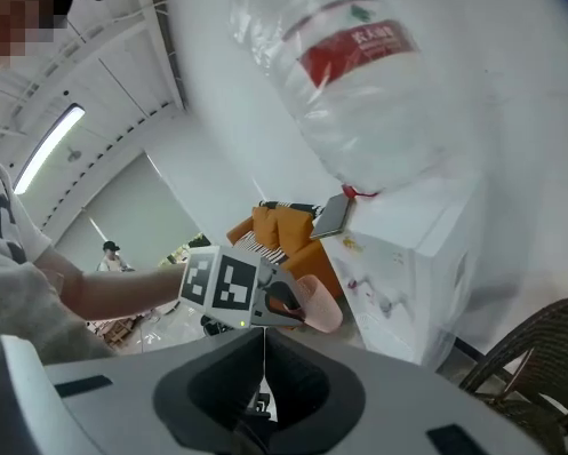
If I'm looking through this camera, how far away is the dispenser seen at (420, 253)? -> 0.19 meters.
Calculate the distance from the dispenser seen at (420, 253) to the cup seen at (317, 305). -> 0.17 meters.
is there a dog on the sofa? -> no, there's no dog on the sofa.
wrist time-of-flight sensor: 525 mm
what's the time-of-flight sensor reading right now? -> 525 mm
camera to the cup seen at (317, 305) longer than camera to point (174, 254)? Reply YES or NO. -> NO.
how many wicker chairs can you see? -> just one
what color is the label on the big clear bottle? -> red
